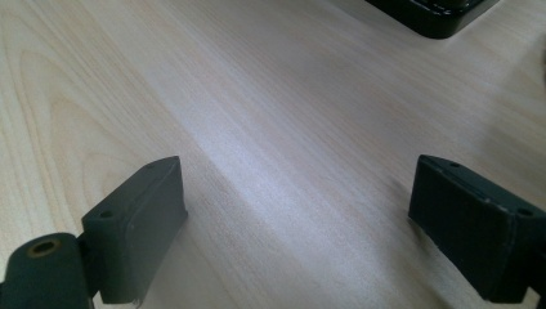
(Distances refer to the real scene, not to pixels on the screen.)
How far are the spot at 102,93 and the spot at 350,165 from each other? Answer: They're about 0.116 metres apart.
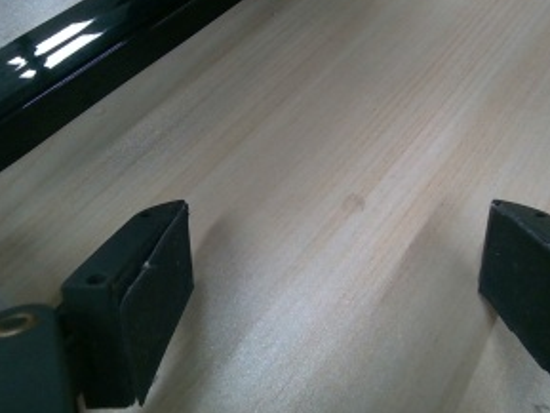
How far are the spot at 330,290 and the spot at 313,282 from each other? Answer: They're about 0.005 metres apart.
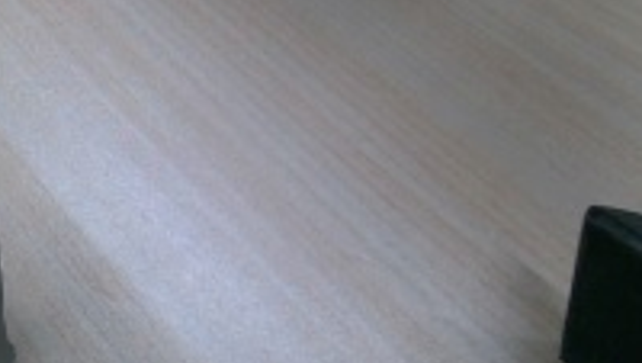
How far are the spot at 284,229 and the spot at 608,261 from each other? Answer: They're about 0.046 metres apart.
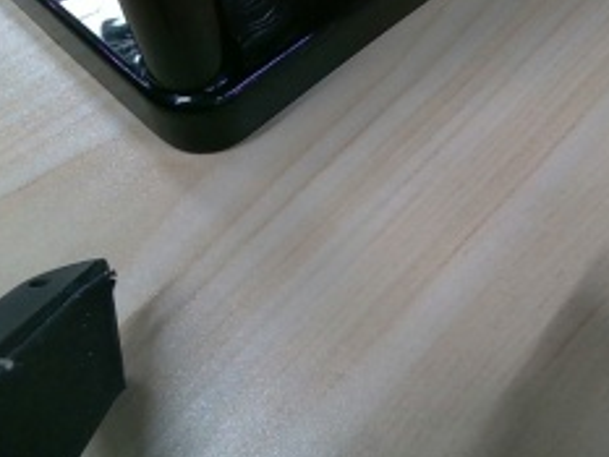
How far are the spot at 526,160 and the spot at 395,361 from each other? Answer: They're about 0.051 metres apart.
